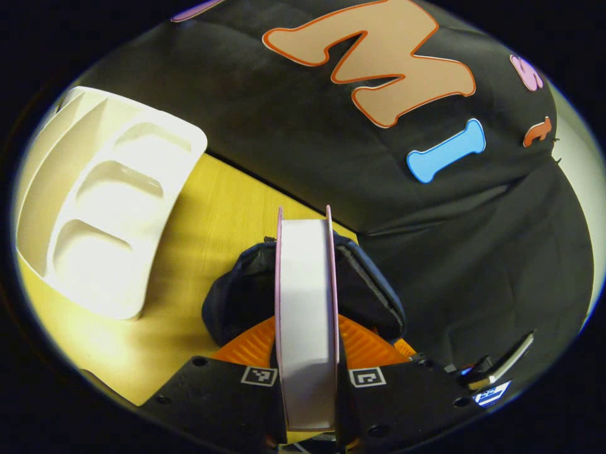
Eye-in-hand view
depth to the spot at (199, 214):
36.4cm
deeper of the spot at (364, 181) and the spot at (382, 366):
the spot at (364, 181)
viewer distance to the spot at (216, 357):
7.5cm
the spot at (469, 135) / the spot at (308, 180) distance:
46.6cm
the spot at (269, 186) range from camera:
55.9cm
